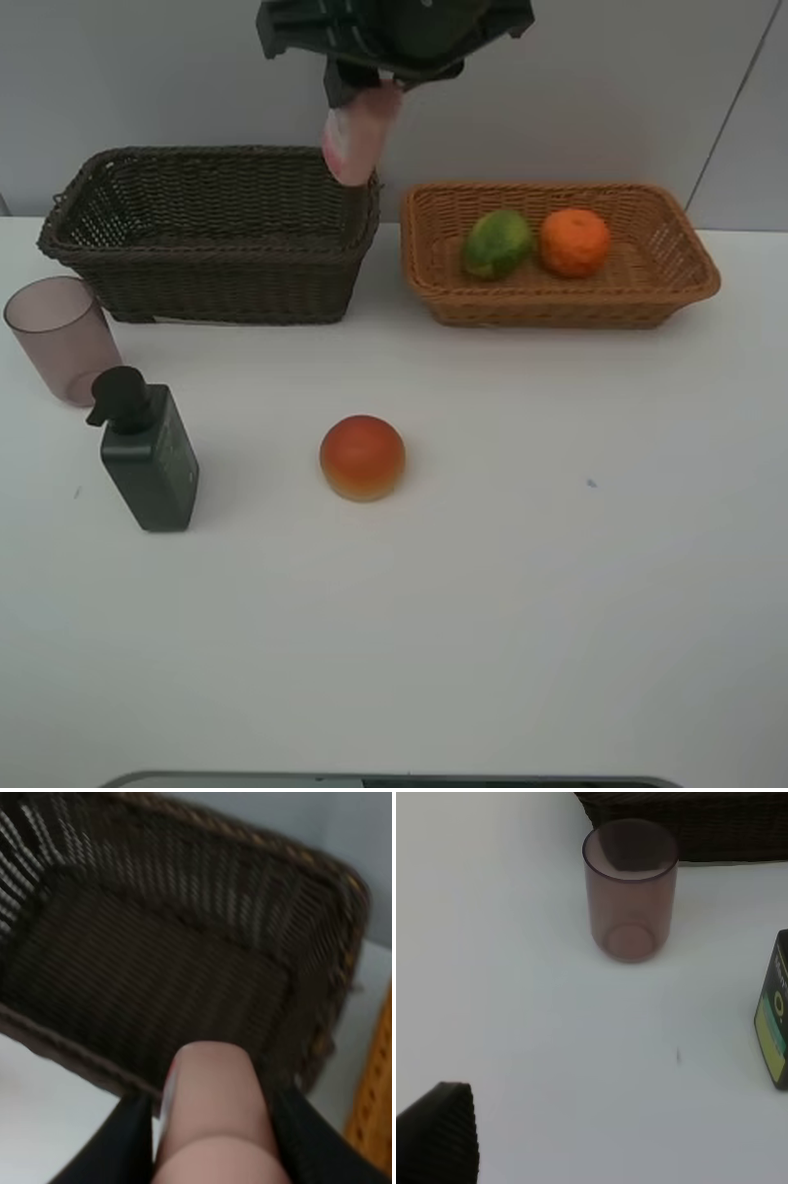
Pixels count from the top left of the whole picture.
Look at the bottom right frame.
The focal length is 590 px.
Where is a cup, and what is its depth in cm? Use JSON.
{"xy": [630, 890], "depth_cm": 40.3}
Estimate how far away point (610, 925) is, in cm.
43.7
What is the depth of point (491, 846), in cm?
55.4
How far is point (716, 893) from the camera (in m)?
0.527
